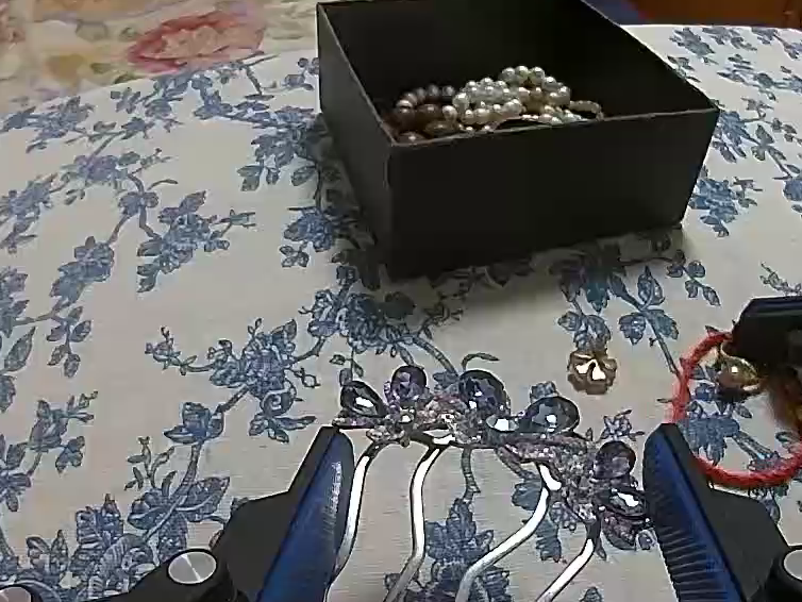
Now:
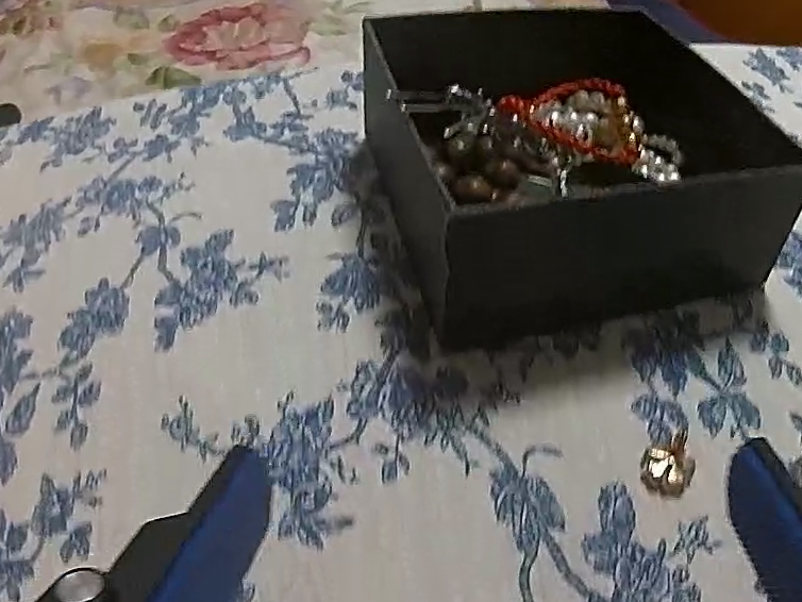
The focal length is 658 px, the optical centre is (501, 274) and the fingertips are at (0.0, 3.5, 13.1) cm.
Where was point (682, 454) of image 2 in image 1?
[605, 357]
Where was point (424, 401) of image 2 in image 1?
[376, 320]
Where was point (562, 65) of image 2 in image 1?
[496, 41]
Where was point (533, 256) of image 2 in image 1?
[467, 191]
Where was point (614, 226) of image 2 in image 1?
[537, 161]
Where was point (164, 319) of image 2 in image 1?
[146, 267]
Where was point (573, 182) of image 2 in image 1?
[501, 127]
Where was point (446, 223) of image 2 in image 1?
[387, 157]
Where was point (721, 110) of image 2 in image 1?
[642, 76]
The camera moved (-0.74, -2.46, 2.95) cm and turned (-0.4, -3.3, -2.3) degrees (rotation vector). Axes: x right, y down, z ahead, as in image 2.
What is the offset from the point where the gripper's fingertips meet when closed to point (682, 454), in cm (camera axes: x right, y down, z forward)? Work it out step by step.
Match in image 1: (605, 357)
Lens distortion: too large to triangulate
Depth ~ 17.9 cm
Right of the camera ~ 5.2 cm
Down from the camera ~ 5.2 cm
From the fingertips = (right, down, depth) - fingertips = (5.2, 5.2, 17.9) - (0.0, 3.5, 13.1) = (5.2, 1.7, 4.8) cm
Between the fingers? no
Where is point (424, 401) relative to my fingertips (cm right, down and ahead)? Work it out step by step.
Match in image 1: (376, 320)
Lens distortion: small
With the camera's turn undone = (376, 320) rotated by (0.4, 3.3, 2.3) degrees = (413, 311)
Shift in y = 311 - 401 = -90 px
Pixels from centre = 311 - 274 = 37 px
Depth = (focal length * move down - pixels from centre * move ahead) / shift = (658 * (-2.46) - 37 * 2.95) / (-90) = (-1618.68 - 109.15) / (-90) = -1727.83 / (-90) = 19.2 cm
Right of the camera = (x - centre x) * depth / focal length = (424 - 501) * 19.2 / 658 = -2.2 cm
Down from the camera = (y - centre y) * depth / focal length = (401 - 274) * 19.2 / 658 = 3.7 cm
From the fingertips = (right, down, depth) - fingertips = (-2.2, 3.7, 19.2) - (0.0, 3.5, 13.1) = (-2.2, 0.2, 6.1) cm
Between the fingers? no
